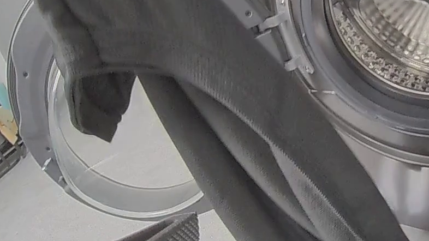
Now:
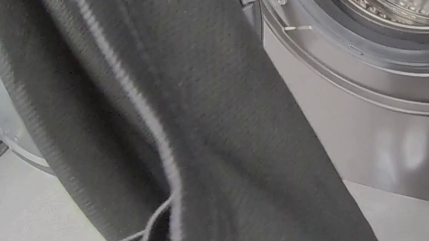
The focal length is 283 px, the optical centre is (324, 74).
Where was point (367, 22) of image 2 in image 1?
[380, 87]
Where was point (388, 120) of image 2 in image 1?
[395, 166]
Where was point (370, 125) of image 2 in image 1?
[381, 170]
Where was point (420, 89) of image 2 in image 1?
[424, 145]
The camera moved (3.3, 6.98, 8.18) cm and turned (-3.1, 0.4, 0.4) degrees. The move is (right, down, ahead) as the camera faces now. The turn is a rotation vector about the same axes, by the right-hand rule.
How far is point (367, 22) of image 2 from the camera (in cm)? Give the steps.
Same point in image 1: (380, 87)
Lens distortion: small
Corrected for the turn = (380, 87) rotated by (3.1, -0.4, -0.4) degrees = (378, 71)
Shift in y = 71 - 22 = 49 px
Pixels from centre = 71 - 74 = -3 px
Depth = (focal length * move down - pixels from centre * move ahead) / shift = (283 * 6.98 - (-3) * 8.18) / 49 = (1975.34 - (-24.54)) / 49 = 1999.88 / 49 = 40.8 cm
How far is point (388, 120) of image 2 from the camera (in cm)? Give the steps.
Same point in image 1: (395, 166)
Lens distortion: too large to triangulate
Depth by eye ≈ 39.9 cm
